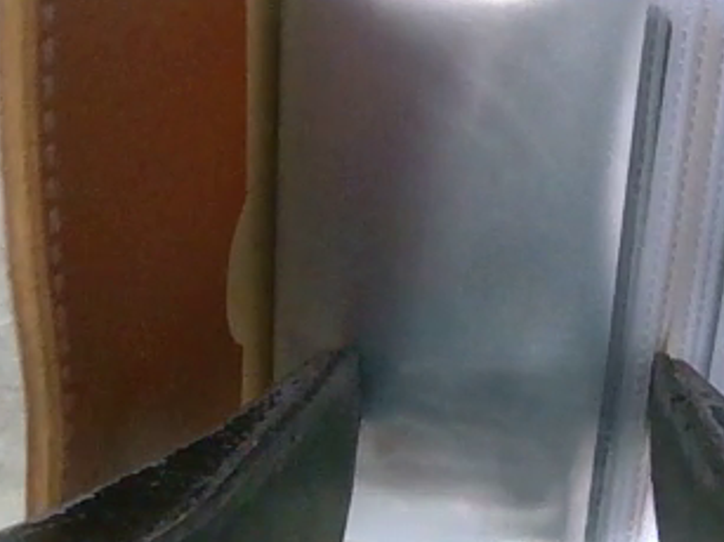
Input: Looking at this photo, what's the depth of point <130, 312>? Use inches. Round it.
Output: The distance from the camera to point <130, 312> is 5 inches.
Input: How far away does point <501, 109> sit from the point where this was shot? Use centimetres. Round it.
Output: Along the camera's viewing axis, point <501, 109> is 13 centimetres out.
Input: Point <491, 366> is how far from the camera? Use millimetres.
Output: Point <491, 366> sits 147 millimetres from the camera.
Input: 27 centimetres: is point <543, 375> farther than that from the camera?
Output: No.
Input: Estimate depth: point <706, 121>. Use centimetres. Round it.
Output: The depth of point <706, 121> is 14 centimetres.
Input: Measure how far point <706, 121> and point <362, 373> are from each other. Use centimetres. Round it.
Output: The vector from point <706, 121> to point <362, 373> has a length of 6 centimetres.
